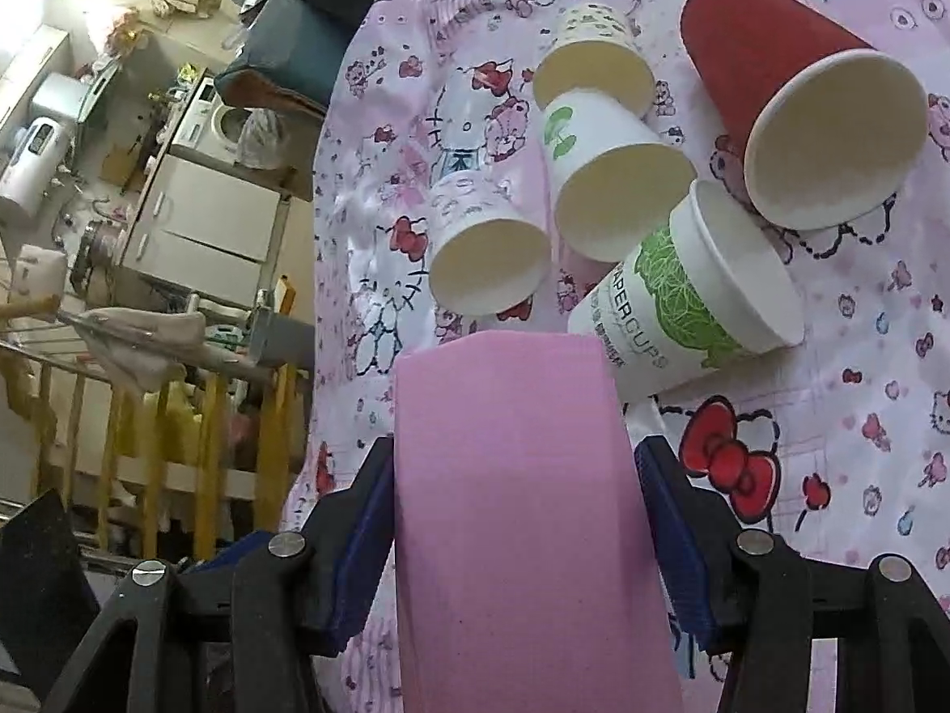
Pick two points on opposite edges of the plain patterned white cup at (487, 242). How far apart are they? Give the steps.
Physical size ≈ 6.4 cm
Edge pixels: (432, 244), (548, 241)
Size in pixels = √((548 - 432)² + (244 - 241)²) = 116 px
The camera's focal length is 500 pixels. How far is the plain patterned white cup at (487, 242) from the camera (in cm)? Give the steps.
Distance from the camera = focal length · physical size / size in pixels = 500 · 6.4 / 116 = 27.6 cm
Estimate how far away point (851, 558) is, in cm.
13.6
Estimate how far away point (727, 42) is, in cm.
17.7
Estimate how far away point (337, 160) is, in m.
0.527
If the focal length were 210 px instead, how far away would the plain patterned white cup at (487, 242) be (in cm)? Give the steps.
Distance from the camera = focal length · physical size / size in pixels = 210 · 6.4 / 116 = 11.6 cm
